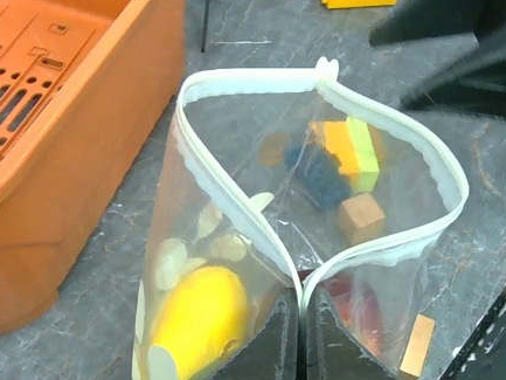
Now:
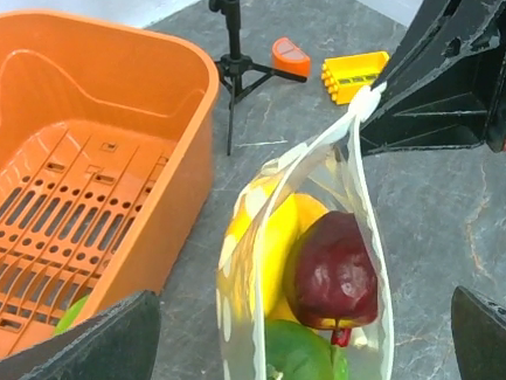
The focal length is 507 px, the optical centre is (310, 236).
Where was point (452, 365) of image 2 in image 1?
[460, 286]
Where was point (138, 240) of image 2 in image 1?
[87, 85]
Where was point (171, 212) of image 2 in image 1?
[132, 78]
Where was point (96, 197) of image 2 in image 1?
[41, 82]
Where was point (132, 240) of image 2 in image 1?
[79, 83]
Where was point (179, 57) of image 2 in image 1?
out of view
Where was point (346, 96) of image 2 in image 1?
out of view
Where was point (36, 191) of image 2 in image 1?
out of view
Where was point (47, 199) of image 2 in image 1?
out of view
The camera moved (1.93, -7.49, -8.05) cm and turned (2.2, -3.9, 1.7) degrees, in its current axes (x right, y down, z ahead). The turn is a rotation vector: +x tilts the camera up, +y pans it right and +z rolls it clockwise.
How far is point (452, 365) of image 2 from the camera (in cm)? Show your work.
Same point in image 1: (460, 286)
Lens distortion: small
Corrected for the turn = (460, 286) rotated by (-2.2, 3.9, -1.7) degrees = (501, 302)
Parallax in y = 302 − 365 = -63 px
Pixels from centre = 302 − 236 = 66 px
Depth = (focal length × move down − pixels from centre × move ahead) / parallax = (507 × (-7.49) − 66 × (-8.05)) / (-63) = (-3797.43 − (-531.3)) / (-63) = -3266.13 / (-63) = 51.8 cm
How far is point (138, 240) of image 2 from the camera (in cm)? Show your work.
Same point in image 1: (87, 85)
Lens distortion: small
Corrected for the turn = (87, 85) rotated by (-2.2, 3.9, -1.7) degrees = (125, 116)
Parallax in y = 116 − 240 = -124 px
Pixels from centre = 116 − 236 = -120 px
Depth = (focal length × move down − pixels from centre × move ahead) / parallax = (507 × (-7.49) − (-120) × (-8.05)) / (-124) = (-3797.43 − 966) / (-124) = -4763.43 / (-124) = 38.4 cm
